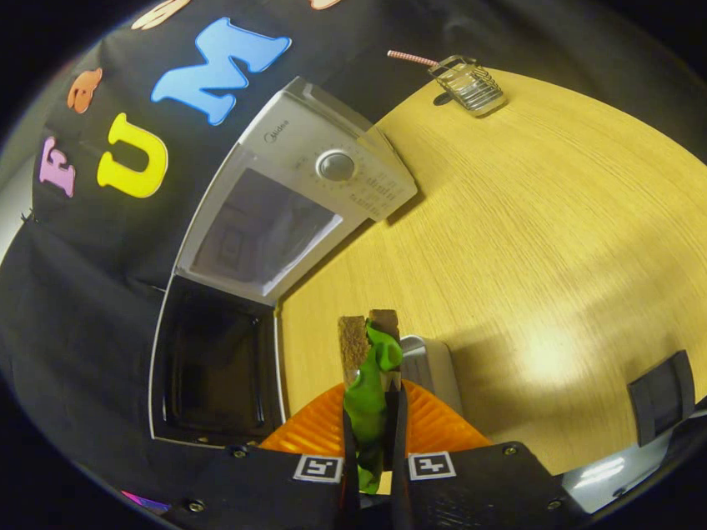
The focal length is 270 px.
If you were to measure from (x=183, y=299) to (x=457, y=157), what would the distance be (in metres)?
0.52

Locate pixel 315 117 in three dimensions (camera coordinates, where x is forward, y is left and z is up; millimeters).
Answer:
(241, 42, 173)

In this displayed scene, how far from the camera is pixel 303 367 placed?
40.6cm

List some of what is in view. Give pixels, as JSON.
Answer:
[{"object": "microwave", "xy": [289, 190]}]

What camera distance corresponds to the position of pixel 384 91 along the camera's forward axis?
55.0 centimetres

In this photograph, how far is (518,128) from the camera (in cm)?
27.1

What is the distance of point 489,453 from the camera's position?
54 mm

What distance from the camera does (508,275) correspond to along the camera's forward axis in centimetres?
22.1

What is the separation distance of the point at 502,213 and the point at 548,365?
178 mm

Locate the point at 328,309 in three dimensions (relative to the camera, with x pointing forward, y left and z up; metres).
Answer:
(0.413, 0.040, -0.078)

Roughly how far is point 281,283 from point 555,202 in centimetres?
47.0

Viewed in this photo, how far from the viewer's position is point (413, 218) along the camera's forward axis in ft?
1.15

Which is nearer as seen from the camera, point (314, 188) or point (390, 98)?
point (314, 188)

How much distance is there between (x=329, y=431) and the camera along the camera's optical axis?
0.09m

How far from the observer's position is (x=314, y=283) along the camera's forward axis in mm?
469

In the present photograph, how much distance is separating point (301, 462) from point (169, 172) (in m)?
0.90

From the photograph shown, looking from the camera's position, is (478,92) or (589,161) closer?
(589,161)

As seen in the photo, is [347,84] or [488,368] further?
[347,84]
